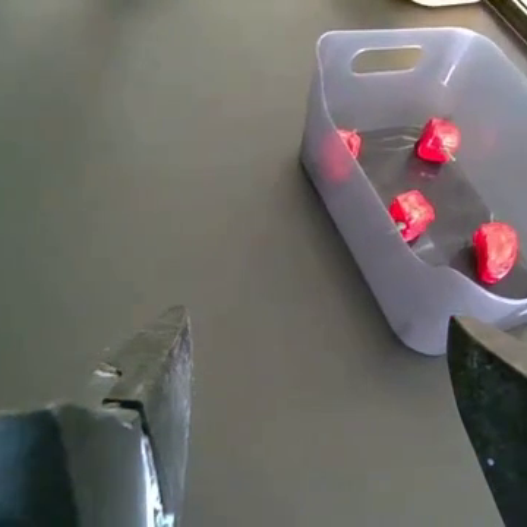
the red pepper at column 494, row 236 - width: 3 cm
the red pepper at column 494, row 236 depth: 31 cm
